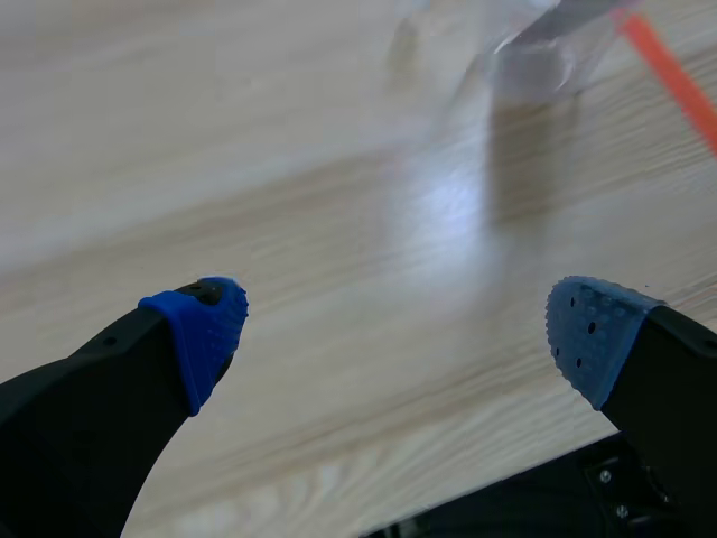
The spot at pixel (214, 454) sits 217 mm from the camera.
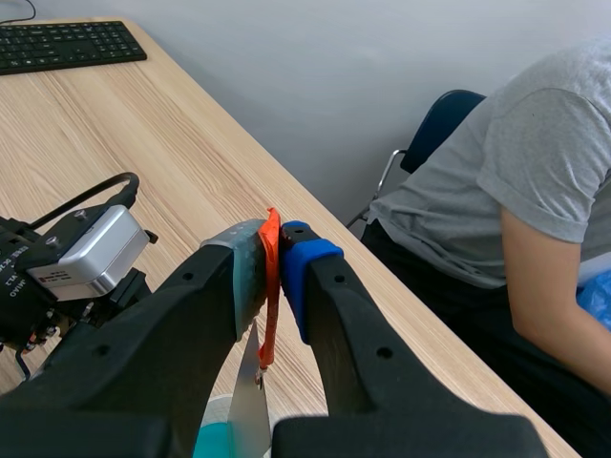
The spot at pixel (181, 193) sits 528 mm from the camera.
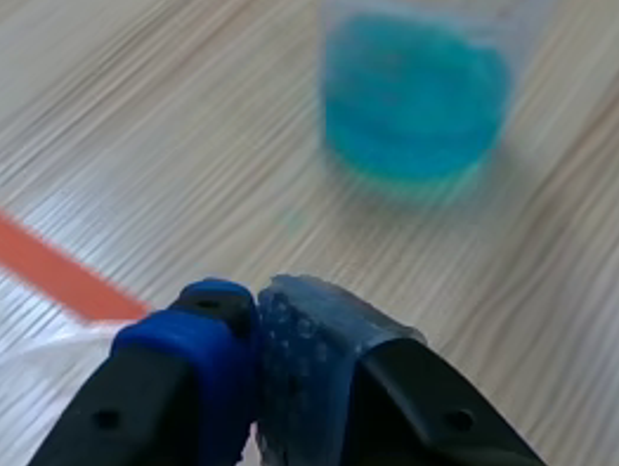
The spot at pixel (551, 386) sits 336 mm from the camera.
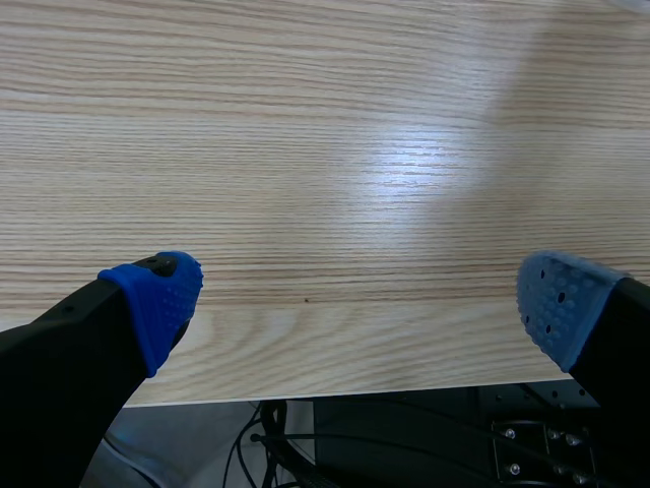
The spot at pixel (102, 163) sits 166 mm from the camera.
